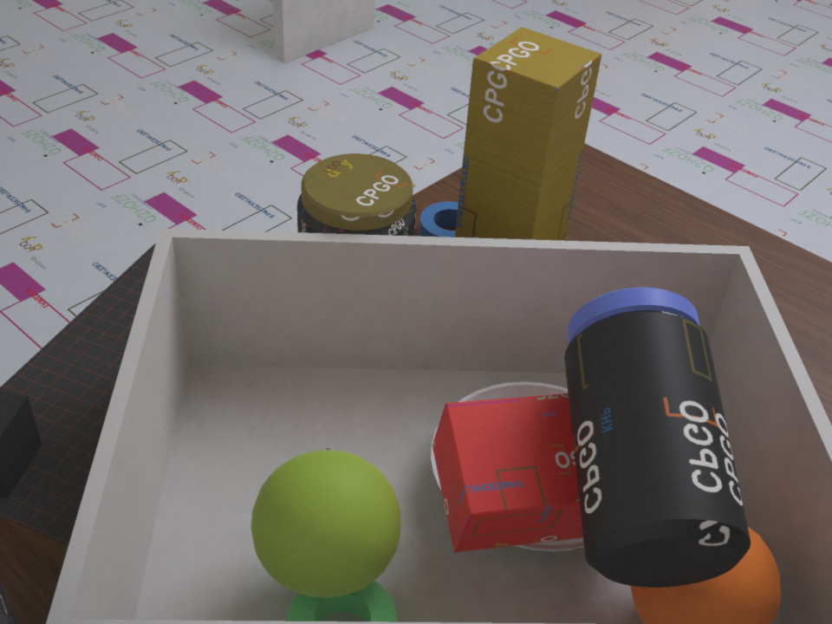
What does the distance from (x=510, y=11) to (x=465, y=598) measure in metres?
2.366

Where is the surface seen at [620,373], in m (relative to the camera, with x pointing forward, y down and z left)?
(0.495, 0.031, -0.104)

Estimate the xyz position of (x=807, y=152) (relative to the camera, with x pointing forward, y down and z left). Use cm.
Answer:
(223.1, -36.2, -89.1)

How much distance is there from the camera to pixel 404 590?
0.588m

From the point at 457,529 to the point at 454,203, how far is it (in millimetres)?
392

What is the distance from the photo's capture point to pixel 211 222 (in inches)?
75.00

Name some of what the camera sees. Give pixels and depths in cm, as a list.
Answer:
- box [525, 137]: 70.4 cm

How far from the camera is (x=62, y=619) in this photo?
43.3 cm

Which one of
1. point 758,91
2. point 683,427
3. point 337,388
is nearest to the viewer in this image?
point 683,427

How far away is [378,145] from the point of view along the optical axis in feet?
7.062

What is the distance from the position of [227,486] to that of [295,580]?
136 mm

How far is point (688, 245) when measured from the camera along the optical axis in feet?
2.200

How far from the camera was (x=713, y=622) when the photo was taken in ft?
1.701

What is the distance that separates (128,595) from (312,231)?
0.863ft

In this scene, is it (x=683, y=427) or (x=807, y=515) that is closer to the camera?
(x=683, y=427)

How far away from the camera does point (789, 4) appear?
112.67 inches

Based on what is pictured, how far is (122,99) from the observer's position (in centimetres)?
224.0

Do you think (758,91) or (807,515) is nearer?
(807,515)
